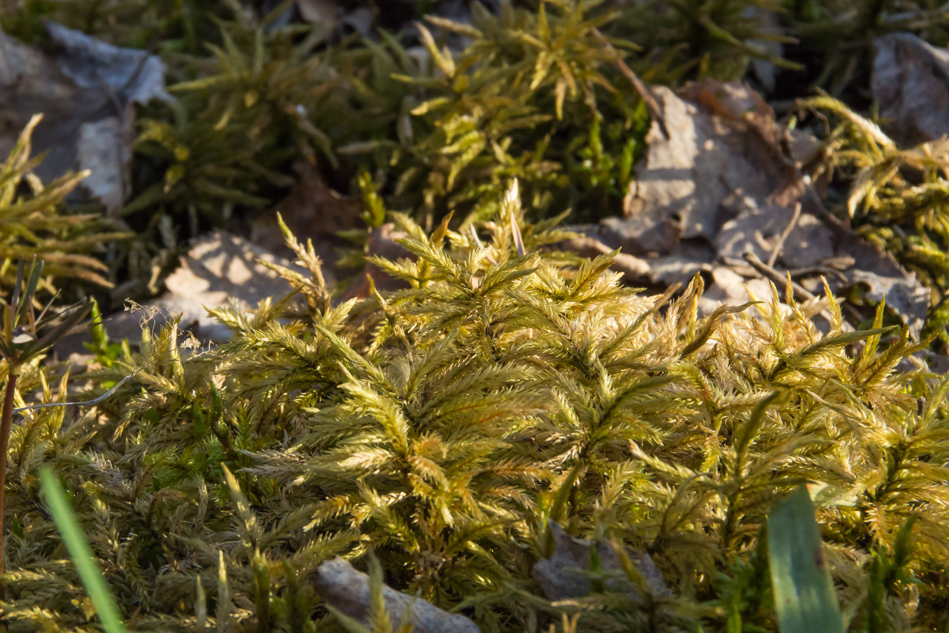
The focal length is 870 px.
the thin brown stick located at column 635, row 83 width across: 0.2 centimeters
grip width for the pale dried leaf fragment located at column 701, row 163: 3.8 centimeters
